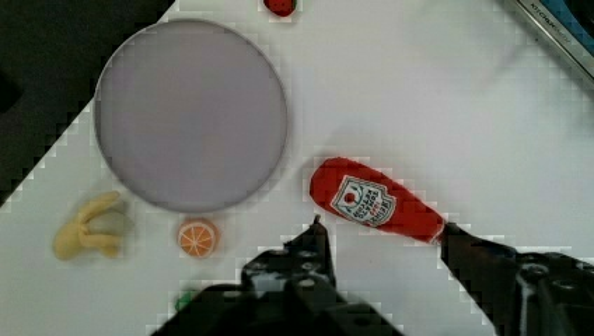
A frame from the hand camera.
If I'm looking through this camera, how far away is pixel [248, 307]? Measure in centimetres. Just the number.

10.7

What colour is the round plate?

Greyish purple

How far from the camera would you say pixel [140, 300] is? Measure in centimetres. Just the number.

54.4

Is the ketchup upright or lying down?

Lying

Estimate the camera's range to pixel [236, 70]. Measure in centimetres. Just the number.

52.0

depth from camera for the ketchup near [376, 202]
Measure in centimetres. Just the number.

50.6

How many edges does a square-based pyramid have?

Eight edges

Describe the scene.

A robot gripper's dark fingers reach over a white table holding a round plate and a ketchup item. A small orange slice, a yellow banana-like toy and a few other partly visible objects are also on the table.

